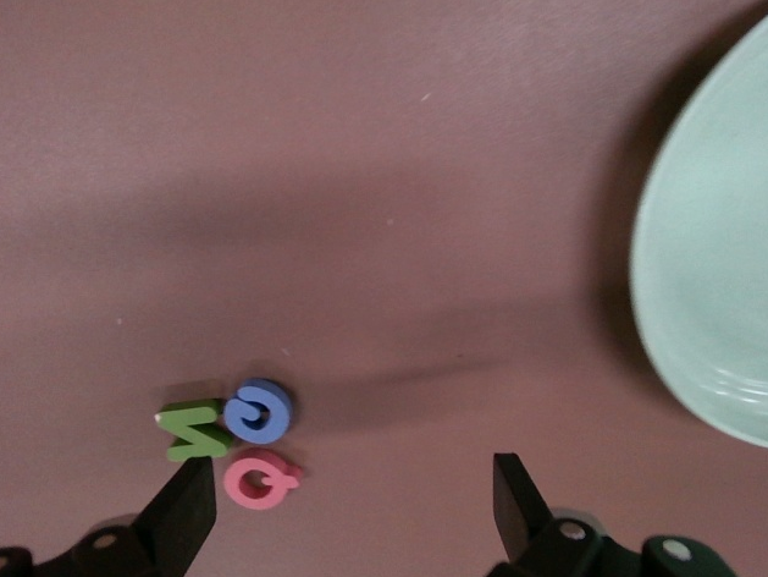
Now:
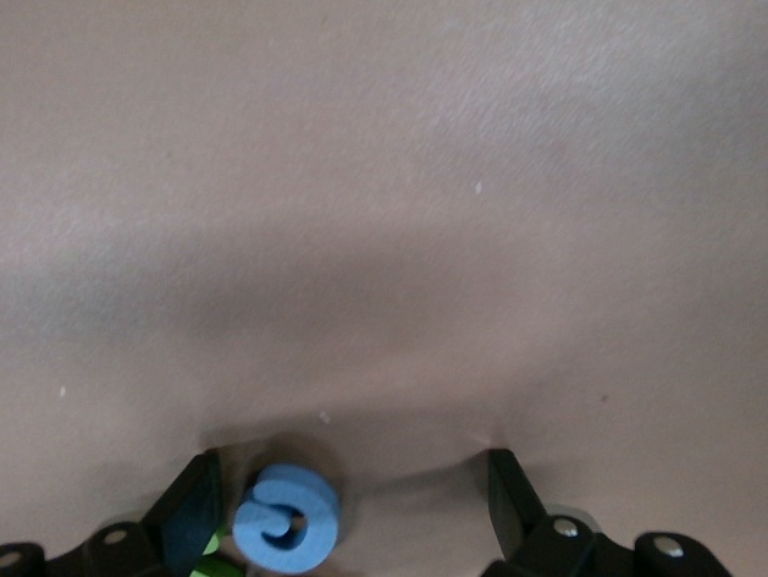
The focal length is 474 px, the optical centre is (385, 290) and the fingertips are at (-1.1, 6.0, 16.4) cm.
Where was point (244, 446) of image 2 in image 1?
[232, 367]
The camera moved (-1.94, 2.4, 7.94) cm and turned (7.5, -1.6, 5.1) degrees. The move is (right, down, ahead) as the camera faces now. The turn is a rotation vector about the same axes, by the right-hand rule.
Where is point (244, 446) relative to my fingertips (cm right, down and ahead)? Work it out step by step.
Match in image 1: (232, 367)
Lens distortion: small
Corrected for the turn = (232, 367) rotated by (-7.5, 1.6, -5.1) degrees = (252, 445)
Shift in x = 252 − 244 = 8 px, too small to triangulate
Depth ≈ 14.4 cm
Right of the camera = (x − centre x) × depth ÷ focal length = (244 − 385) × 14.4 ÷ 474 = -4.3 cm
Down from the camera = (y − centre y) × depth ÷ focal length = (446 − 290) × 14.4 ÷ 474 = 4.7 cm
Offset = (right, down, depth) − fingertips = (-4.3, 4.7, 14.4) − (-1.1, 6.0, 16.4) = (-3.2, -1.3, -2.0) cm
Is that point where the fingertips would close? maybe
